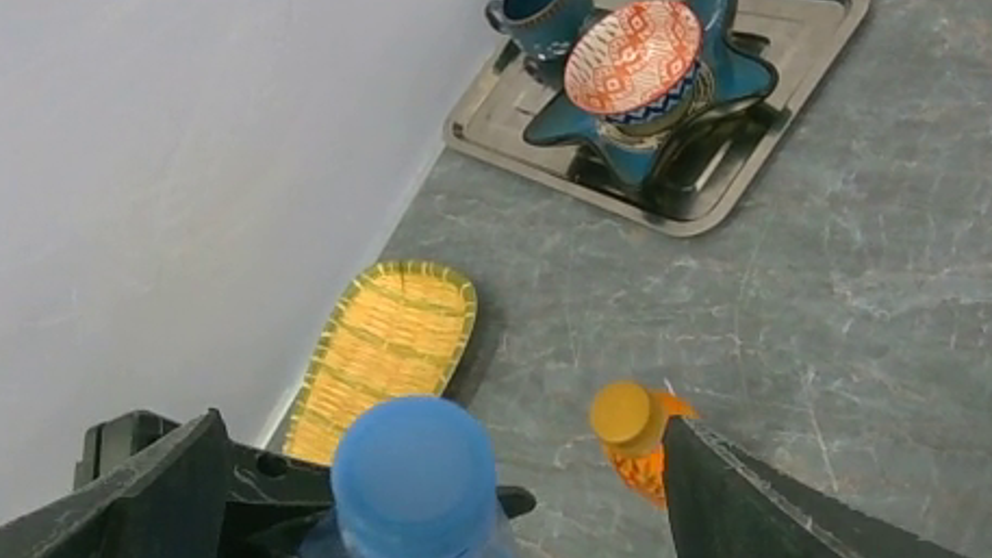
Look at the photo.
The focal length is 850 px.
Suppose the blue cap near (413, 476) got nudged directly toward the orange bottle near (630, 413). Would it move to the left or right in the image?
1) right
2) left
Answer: 1)
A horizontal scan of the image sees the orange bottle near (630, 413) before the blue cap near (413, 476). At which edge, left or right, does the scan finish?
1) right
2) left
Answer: 2)
